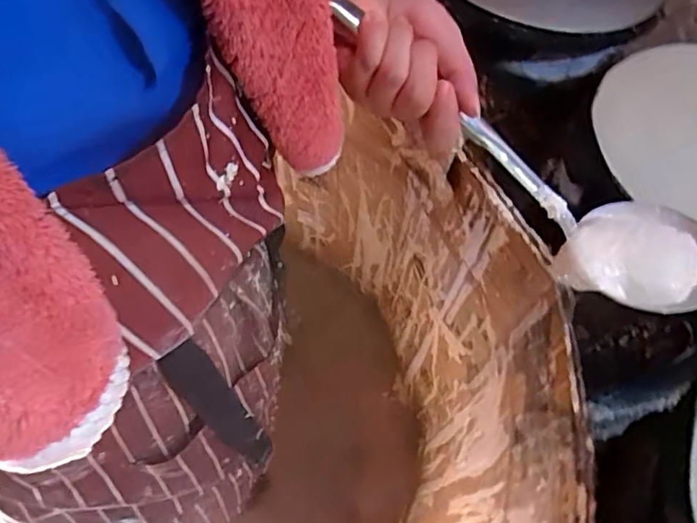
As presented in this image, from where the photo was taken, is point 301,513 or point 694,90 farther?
point 301,513

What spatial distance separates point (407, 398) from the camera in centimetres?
139.8

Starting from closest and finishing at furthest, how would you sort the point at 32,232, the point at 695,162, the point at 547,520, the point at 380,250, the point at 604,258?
the point at 32,232, the point at 604,258, the point at 547,520, the point at 695,162, the point at 380,250

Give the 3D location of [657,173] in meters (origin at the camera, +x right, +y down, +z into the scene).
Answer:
(0.481, -0.140, 0.932)

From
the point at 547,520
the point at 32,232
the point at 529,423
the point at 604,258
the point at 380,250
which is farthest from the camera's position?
the point at 380,250

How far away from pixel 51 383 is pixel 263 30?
0.591 ft

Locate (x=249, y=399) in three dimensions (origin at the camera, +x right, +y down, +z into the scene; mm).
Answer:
(-88, 120, 501)

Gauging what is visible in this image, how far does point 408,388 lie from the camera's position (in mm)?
1392

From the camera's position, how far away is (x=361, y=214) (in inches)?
48.04

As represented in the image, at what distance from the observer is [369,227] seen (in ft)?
4.058

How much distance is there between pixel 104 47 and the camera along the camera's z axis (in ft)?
0.706

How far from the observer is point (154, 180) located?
0.234 metres

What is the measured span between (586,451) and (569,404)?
5.2 cm

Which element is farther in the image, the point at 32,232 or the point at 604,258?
the point at 604,258

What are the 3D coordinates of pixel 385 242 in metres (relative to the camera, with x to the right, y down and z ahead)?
(0.076, -0.043, 1.231)

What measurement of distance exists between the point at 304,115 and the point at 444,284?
0.729 metres

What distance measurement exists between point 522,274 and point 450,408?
47.3 centimetres

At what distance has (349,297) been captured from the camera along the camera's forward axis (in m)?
1.499

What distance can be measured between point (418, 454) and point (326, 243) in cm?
54.0

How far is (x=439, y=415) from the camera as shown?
4.099ft

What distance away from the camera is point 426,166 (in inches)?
33.01

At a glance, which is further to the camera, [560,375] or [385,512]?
[385,512]

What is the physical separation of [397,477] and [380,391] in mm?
196
